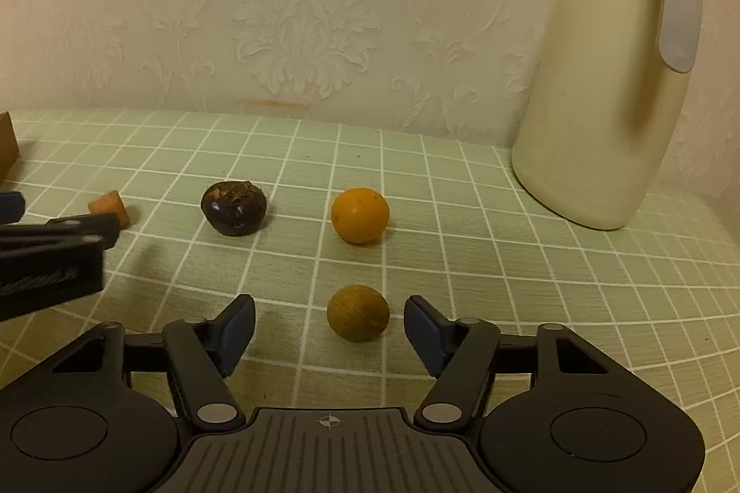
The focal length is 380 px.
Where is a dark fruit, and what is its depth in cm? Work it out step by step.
Position in the image: (234, 207)
Endpoints: (201, 209), (267, 209)
Apparent size = 267 − 201 = 66 px
Real size ≈ 4.0 cm
Depth = focal length × real size / apparent size = 380 × 4.0 / 66 = 23.0 cm
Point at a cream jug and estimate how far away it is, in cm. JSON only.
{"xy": [606, 72], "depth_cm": 19.8}
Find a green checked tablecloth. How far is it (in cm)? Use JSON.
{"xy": [433, 184], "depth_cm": 28.9}
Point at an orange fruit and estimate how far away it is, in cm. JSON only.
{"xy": [359, 214], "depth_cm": 21.5}
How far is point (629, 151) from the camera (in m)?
0.211
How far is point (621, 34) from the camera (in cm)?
17.7
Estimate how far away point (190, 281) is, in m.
0.197
